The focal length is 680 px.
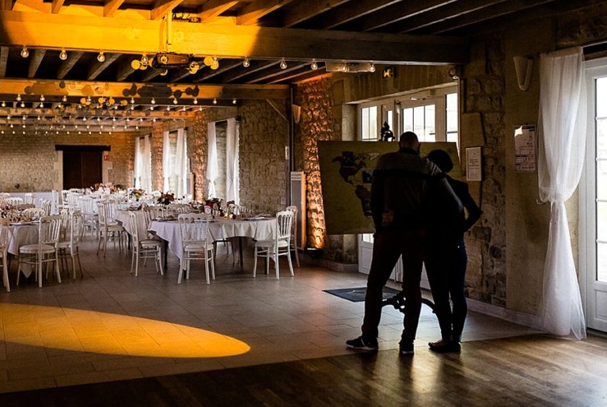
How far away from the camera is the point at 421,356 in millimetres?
5815

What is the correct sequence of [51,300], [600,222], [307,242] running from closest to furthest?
1. [600,222]
2. [51,300]
3. [307,242]

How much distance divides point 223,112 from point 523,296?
32.5ft

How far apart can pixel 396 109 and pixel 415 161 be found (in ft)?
13.3

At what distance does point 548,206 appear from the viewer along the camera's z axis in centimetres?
677

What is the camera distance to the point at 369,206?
275 inches

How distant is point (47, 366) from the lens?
5.48 meters

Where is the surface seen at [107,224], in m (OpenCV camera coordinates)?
(-3.79, 0.41, 13.09)

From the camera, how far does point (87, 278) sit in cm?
999

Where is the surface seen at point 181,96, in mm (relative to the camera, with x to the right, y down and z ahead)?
(-2179, -1917, 12088)

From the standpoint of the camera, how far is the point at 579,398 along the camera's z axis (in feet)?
15.7

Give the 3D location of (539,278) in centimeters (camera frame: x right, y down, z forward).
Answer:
(233, 74, 690)

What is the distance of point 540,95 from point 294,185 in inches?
230

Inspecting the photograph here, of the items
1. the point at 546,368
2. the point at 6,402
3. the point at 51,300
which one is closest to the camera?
the point at 6,402

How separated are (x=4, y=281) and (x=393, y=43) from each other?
599 cm

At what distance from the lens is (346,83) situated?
10.4 meters

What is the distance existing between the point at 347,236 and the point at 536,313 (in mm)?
4130

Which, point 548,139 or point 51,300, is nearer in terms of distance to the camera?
point 548,139

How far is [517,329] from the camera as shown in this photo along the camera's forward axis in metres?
6.89

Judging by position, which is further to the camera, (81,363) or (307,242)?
(307,242)

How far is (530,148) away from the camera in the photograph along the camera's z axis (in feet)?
22.7

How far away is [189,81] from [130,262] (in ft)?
10.9

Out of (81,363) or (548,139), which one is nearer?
(81,363)
